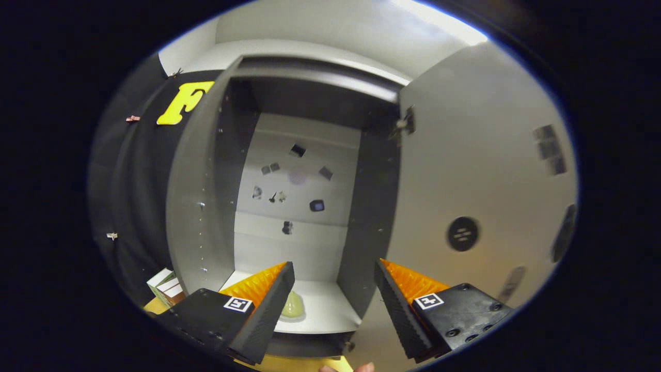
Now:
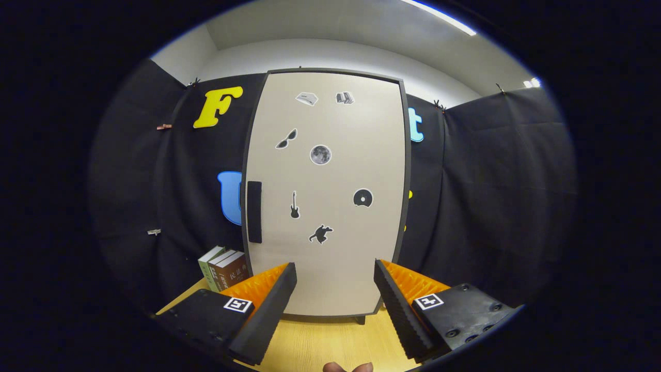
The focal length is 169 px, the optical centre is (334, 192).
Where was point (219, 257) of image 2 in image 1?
[166, 284]
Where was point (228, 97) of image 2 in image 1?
[199, 92]
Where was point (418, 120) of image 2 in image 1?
hidden
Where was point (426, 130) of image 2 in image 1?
hidden
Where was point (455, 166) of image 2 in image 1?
hidden
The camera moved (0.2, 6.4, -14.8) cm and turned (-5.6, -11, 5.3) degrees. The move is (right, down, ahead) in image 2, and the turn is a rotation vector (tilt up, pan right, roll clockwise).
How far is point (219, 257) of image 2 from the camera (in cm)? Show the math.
Match in image 1: (166, 284)
Lens distortion: too large to triangulate
Depth by eye ≈ 48.0 cm
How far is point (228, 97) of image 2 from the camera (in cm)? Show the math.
Match in image 1: (199, 92)
Lens distortion: too large to triangulate
Depth by eye ≈ 67.2 cm
